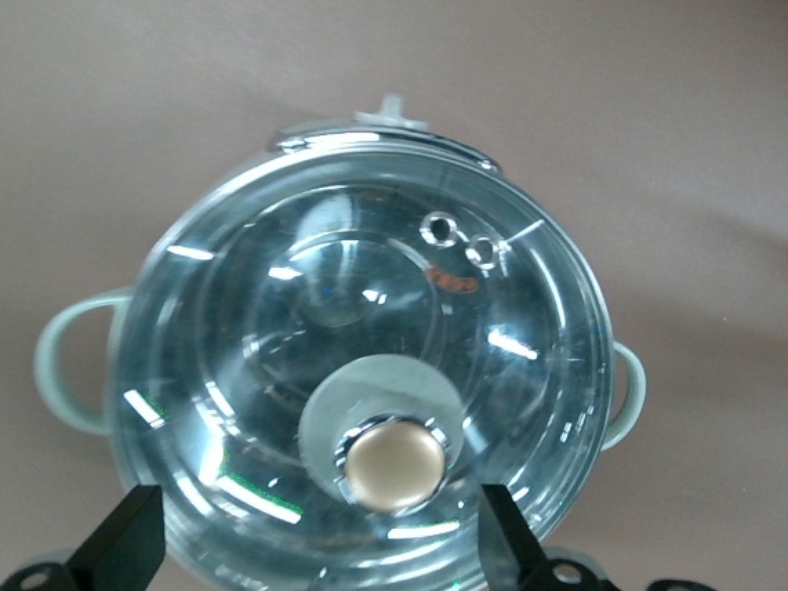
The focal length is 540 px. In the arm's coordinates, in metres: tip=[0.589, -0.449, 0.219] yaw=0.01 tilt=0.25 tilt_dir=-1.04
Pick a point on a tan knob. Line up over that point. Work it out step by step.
Tan knob: at (396, 463)
Spot straight below the gripper: (315, 423)
Offset right in the picture ≈ 0.028 m
Offset up in the picture ≈ -0.009 m
Picture right, in the arm's axes = (cos(yaw), sin(yaw)) = (cos(0.01), sin(0.01)) = (1.000, 0.010)
Picture up, in the arm's axes = (-sin(yaw), cos(yaw)) = (-0.010, 1.000)
Move = offset right · picture right + offset up · picture up = 0.028 · (1.000, 0.010) + (-0.009) · (-0.010, 1.000) = (0.028, -0.009) m
New position = tip + move = (0.589, -0.449) + (0.028, -0.009) = (0.617, -0.458) m
Length of the move = √(0.028² + (-0.009)²) = 0.029 m
Already lined up (within 0.02 m)? 0.029 ≥ 0.02, so no
